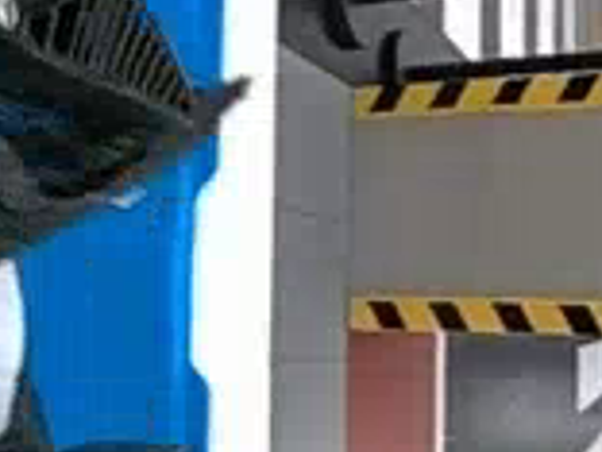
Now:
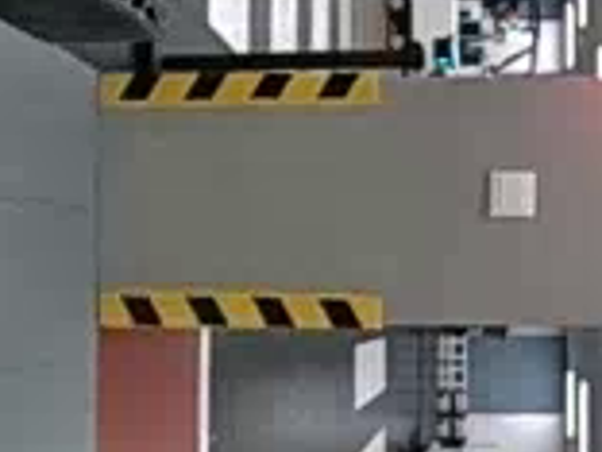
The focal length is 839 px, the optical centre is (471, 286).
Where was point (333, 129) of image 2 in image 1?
[573, 132]
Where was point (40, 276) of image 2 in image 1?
[300, 282]
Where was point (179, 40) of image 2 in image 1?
[419, 51]
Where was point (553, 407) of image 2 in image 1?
out of view
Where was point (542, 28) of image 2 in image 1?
out of view
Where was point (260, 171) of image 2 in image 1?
[500, 177]
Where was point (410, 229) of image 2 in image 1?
out of view
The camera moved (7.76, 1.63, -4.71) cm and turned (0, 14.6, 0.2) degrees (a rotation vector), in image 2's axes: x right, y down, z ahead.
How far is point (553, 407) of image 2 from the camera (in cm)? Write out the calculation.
In image 1: out of view, so can't triangulate
Depth ≈ 1403.0 cm
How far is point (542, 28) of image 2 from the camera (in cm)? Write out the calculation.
In image 1: out of view, so can't triangulate
Depth ≈ 1042.5 cm
